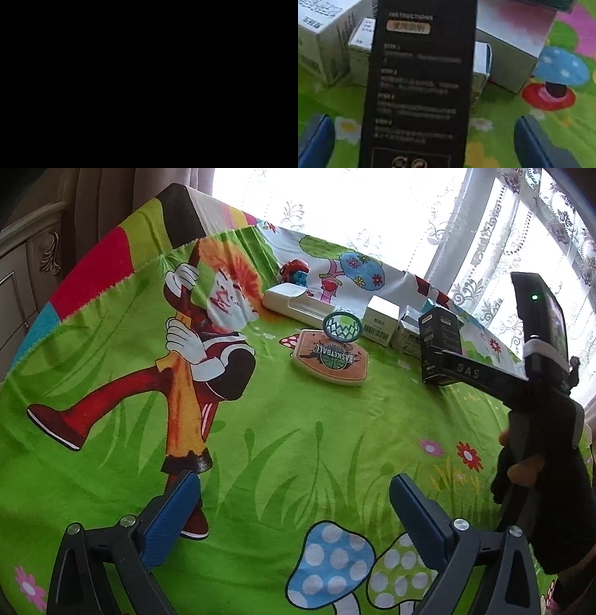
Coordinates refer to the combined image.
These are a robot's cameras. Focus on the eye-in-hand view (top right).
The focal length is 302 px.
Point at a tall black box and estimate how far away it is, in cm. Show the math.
Pixel: (421, 85)
Edges: (365, 87), (470, 98)
Size in the image = √((470 - 365)² + (98 - 87)²) = 106 px
Actual size ≈ 3.6 cm
Distance from the camera = focal length · actual size / size in the image = 302 · 3.6 / 106 = 10.3 cm
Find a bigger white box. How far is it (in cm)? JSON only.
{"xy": [513, 36], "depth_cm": 16.0}
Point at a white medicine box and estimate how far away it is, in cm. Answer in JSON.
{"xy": [319, 27], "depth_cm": 14.4}
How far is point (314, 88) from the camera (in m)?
0.164
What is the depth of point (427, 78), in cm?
10.1
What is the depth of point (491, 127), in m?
0.155
